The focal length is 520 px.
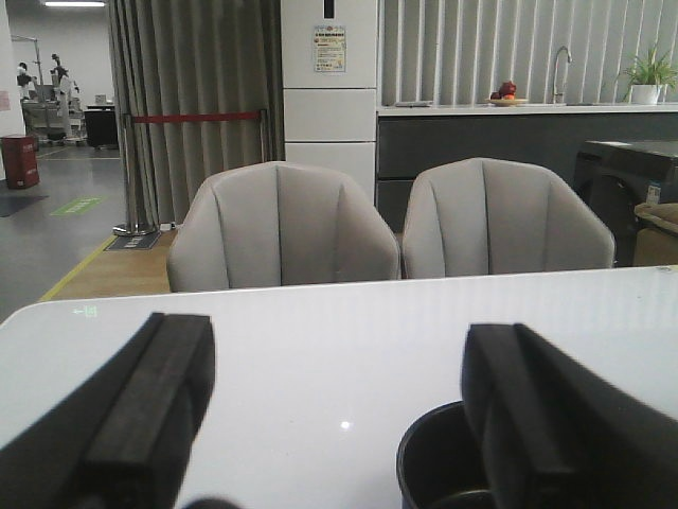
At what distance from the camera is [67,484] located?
0.074 m

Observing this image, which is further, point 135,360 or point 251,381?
point 251,381

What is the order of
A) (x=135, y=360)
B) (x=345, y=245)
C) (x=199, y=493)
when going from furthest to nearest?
(x=345, y=245)
(x=199, y=493)
(x=135, y=360)

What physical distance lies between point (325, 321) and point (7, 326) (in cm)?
45.3

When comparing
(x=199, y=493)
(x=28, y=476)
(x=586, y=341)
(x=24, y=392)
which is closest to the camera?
(x=28, y=476)

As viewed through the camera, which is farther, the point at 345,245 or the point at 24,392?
the point at 345,245

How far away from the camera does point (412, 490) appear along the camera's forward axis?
1.304 ft

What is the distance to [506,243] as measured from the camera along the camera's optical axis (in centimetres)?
124.9

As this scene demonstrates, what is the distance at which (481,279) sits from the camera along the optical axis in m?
0.929

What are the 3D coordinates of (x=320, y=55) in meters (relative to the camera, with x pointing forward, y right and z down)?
(3.137, -0.117, -1.053)

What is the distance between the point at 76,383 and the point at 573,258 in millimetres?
1018

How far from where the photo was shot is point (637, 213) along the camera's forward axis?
6.082 feet

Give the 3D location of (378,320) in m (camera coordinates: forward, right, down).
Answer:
(0.773, 0.058, 0.134)

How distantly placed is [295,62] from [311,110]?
0.301 metres

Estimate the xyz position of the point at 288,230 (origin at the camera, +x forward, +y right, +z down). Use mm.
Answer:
(1188, -118, 0)

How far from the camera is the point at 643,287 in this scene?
888mm

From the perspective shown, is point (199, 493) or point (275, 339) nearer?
point (199, 493)

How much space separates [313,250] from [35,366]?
2.065 ft

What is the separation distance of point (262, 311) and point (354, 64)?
262.2 cm

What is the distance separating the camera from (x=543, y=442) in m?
0.081

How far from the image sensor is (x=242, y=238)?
3.753 ft

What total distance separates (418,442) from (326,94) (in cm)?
297.8

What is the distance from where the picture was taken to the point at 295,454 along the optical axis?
493 millimetres
